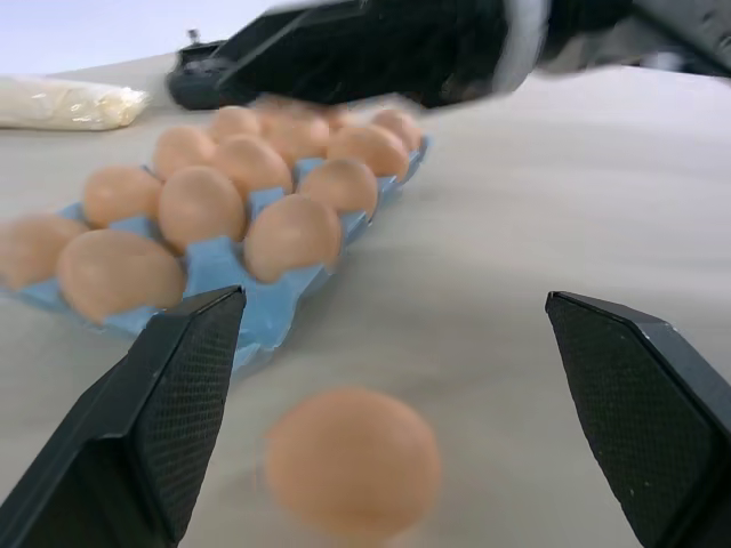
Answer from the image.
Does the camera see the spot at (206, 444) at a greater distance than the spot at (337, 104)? No
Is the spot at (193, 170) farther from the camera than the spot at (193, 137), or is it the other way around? The spot at (193, 137)
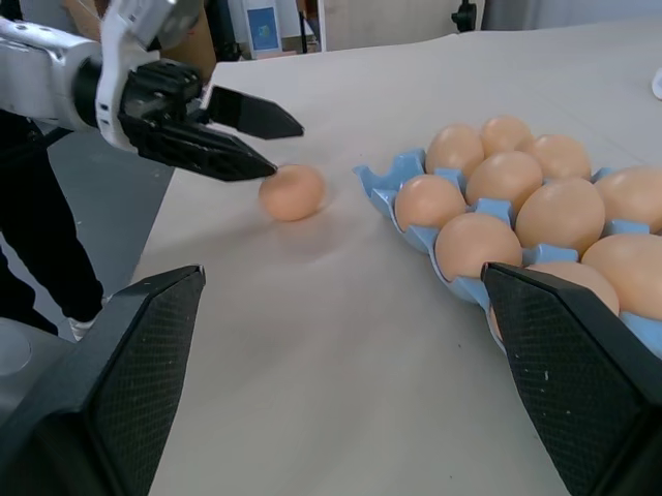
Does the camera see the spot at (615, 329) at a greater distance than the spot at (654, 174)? No
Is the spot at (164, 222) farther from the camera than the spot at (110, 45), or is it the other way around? The spot at (164, 222)
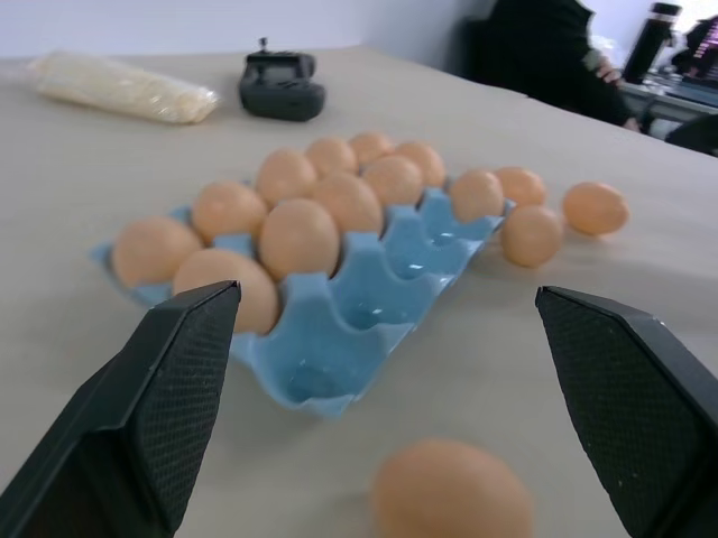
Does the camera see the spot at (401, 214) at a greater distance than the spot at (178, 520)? Yes
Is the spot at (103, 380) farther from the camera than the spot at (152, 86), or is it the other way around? The spot at (152, 86)
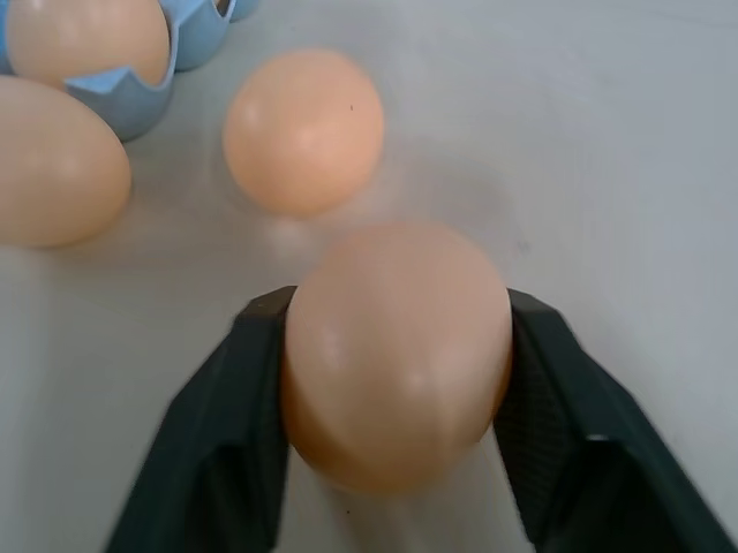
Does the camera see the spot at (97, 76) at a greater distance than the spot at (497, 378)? Yes
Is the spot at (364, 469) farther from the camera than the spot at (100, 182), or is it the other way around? The spot at (100, 182)
